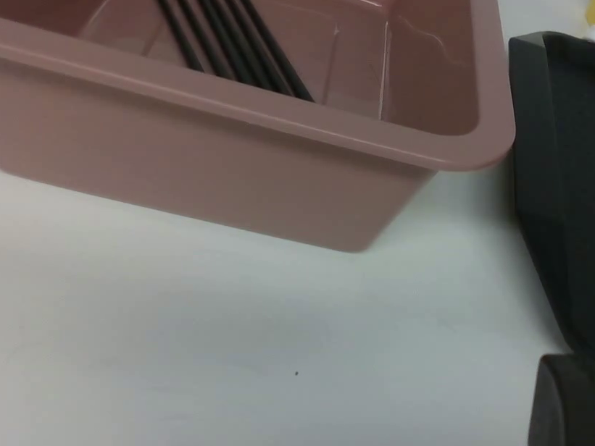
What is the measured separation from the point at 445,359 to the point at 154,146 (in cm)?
14.5

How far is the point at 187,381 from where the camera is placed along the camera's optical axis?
24.3 cm

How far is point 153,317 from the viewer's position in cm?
26.1

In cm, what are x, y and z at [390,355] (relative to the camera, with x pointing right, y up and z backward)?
(3.8, -5.4, -26.5)

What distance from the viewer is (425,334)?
276 mm

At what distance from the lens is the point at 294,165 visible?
0.818 ft

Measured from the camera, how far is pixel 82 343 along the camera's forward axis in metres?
0.25

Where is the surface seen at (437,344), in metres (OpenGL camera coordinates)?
(0.059, -0.052, -0.273)

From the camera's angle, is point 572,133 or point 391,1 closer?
point 572,133

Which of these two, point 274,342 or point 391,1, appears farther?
point 391,1

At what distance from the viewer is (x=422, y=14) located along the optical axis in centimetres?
38.7

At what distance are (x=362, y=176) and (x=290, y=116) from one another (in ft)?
0.14

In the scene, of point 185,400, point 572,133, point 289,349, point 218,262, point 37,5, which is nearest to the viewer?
point 185,400

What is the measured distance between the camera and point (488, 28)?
0.953 ft

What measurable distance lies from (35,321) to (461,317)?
17.3cm

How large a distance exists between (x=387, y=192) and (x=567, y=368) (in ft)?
0.51

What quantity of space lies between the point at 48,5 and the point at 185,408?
0.756 ft

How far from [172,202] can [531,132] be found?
7.79 inches

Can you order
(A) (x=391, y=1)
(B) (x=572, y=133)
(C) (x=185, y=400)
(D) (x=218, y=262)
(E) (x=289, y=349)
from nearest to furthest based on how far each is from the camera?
(C) (x=185, y=400) → (E) (x=289, y=349) → (D) (x=218, y=262) → (B) (x=572, y=133) → (A) (x=391, y=1)

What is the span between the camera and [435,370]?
0.26 meters

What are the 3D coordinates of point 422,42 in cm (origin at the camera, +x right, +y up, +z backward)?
(7.0, 10.1, -36.5)

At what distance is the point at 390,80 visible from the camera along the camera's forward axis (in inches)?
16.20

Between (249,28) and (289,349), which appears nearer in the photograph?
(289,349)
